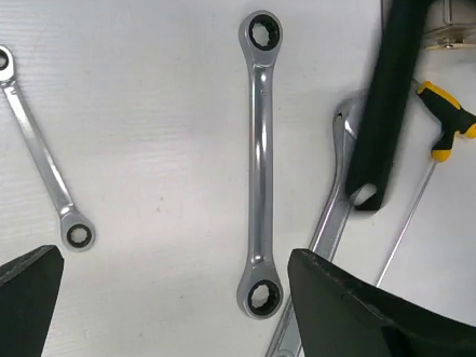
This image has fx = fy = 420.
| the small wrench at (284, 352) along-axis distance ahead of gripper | 46 millimeters |
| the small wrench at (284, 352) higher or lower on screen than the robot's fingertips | lower |
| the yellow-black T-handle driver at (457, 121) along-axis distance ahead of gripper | 216 millimeters |
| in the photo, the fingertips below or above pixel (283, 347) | above |
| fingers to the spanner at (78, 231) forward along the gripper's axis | 84 millimeters |
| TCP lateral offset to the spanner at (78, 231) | left: 69 millimeters |
